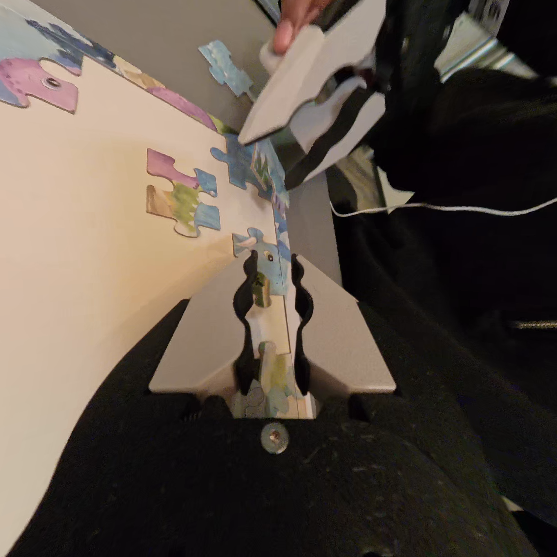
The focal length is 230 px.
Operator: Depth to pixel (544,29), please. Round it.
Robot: 11 centimetres
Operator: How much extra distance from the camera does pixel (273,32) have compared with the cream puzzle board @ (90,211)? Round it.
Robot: 20 centimetres
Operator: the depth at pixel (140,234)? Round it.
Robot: 13 centimetres
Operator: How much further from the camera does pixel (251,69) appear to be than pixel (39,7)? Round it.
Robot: 13 centimetres
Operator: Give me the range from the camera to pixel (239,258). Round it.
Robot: 12 centimetres
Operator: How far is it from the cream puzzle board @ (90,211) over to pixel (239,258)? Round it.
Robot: 8 centimetres
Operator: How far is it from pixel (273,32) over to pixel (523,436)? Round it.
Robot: 51 centimetres
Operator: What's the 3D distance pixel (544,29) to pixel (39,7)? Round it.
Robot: 26 centimetres
